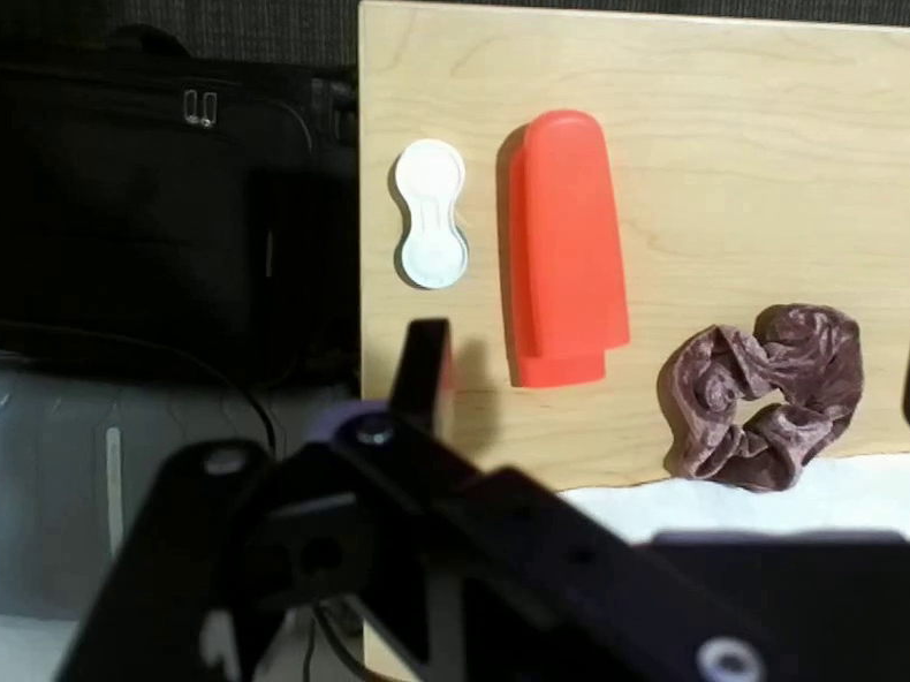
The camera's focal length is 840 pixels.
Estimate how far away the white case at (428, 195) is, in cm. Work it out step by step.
True size ≈ 6.8 cm
Opposite edges: (427, 138), (431, 289)
Size in pixels = √((431 − 427)² + (289 − 138)²) = 151 px
Distance from the camera = focal length × true size ÷ size in pixels = 840 × 6.8 ÷ 151 = 37.8 cm
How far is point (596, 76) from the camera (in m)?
0.377
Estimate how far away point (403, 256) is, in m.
0.380
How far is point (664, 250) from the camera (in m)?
0.401
